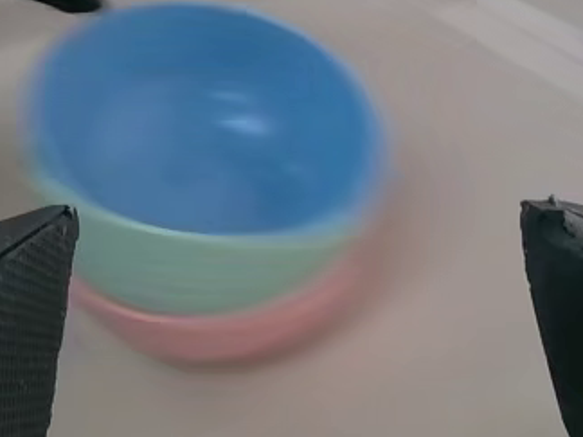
(1) Depth estimate for the point at <466, 18>, please. Measure in centimetres. Number only.
Solution: 46.0
(2) In three-dimensional space, how far apart are the point at <240, 137> and the pink bowl located at <211, 329> (centimetres)? Number only.
Solution: 9.4
(3) How much distance separates the camera from the point at <240, 137> (centimetres)? Number only.
Solution: 31.1
(4) Can you tell me whether the point at <580, 288> or the pink bowl located at <211, 329> is closer to the camera?
Solution: point at <580, 288>
(5) Does the point at <531, 268> or the point at <369, 308> sit farther from the camera?
Solution: point at <369, 308>
(6) The point at <369, 308> from the point at <173, 376>, distance (centimetres)? Number only.
Solution: 8.3
(7) Tell me the distance between the camera and the point at <173, 376>. Measure in centimetres. Number only.
Solution: 27.7
